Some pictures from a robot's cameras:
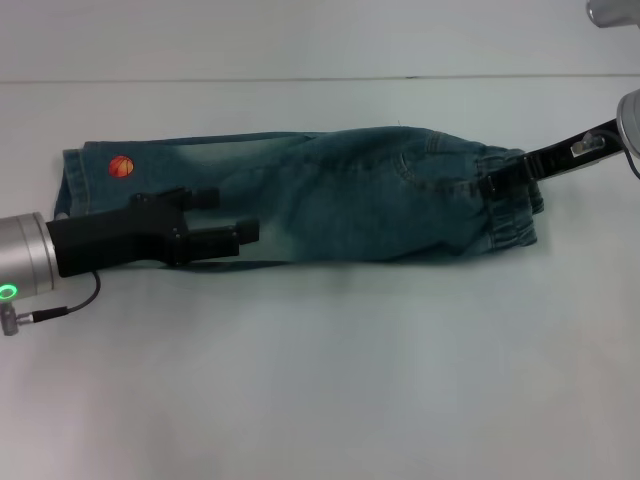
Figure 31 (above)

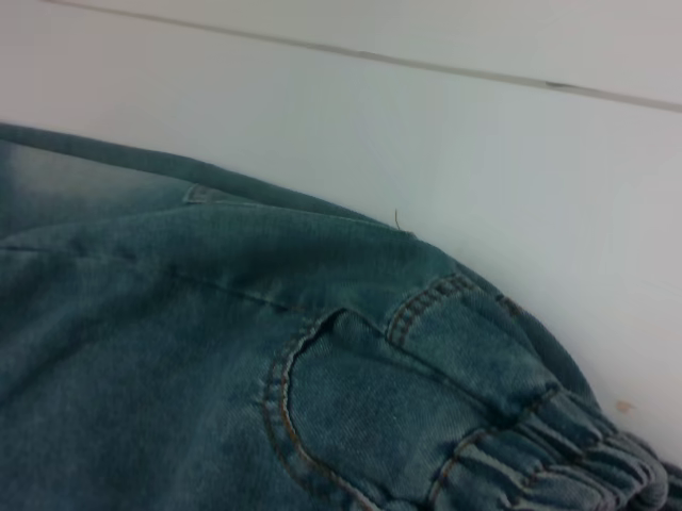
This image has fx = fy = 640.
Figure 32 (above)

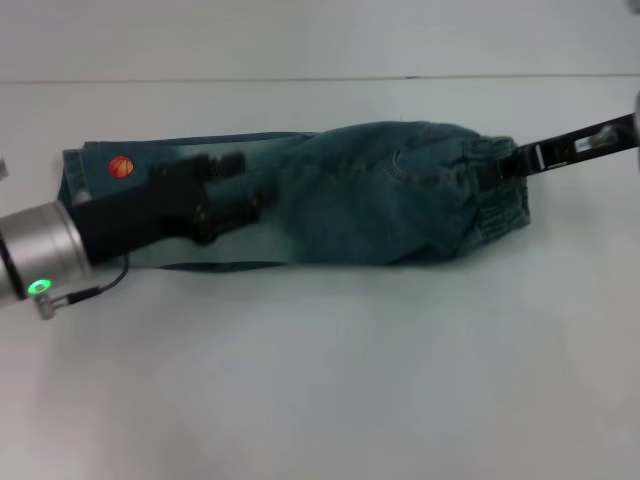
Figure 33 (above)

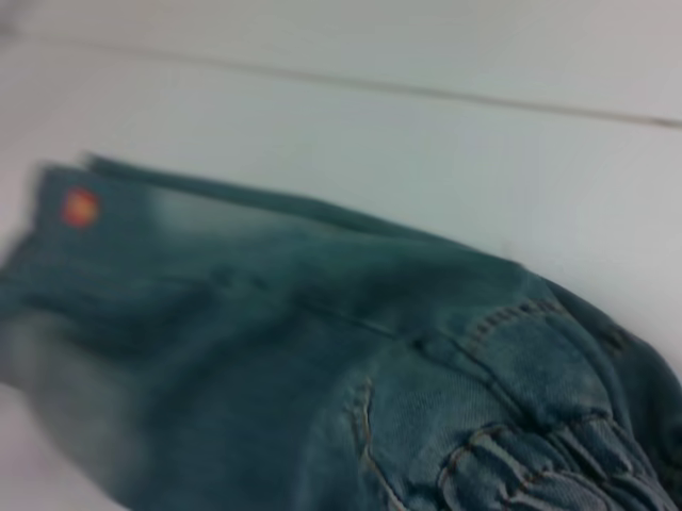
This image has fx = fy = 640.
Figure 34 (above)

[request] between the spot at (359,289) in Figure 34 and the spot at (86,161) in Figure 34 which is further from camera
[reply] Probably the spot at (86,161) in Figure 34.
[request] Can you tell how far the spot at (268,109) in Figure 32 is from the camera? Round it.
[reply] It's 38 cm away.
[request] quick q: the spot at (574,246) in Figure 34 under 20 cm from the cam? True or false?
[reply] false
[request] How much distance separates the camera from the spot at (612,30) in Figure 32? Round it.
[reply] The depth is 34 cm.
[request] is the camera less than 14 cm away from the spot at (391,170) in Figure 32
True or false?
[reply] false
